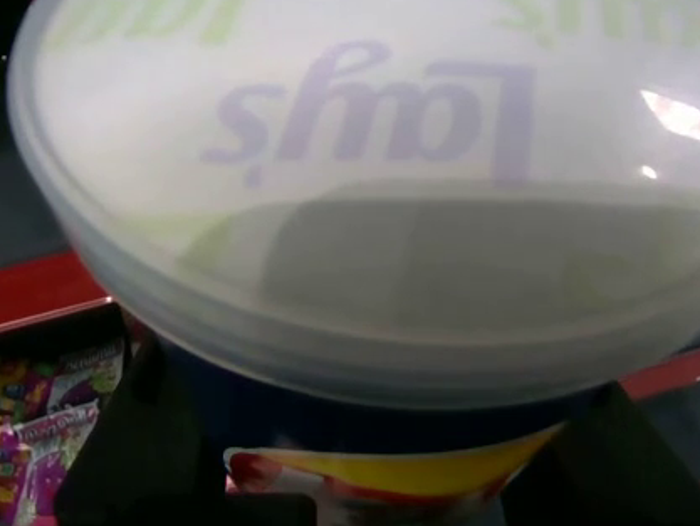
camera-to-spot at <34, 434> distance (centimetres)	66
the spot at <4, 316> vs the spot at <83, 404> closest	spot at <4, 316>
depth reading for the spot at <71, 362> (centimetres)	76
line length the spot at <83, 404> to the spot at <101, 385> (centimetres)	3
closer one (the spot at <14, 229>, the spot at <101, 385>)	spot at <14, 229>
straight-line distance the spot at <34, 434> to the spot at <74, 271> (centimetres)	46
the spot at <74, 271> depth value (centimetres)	33
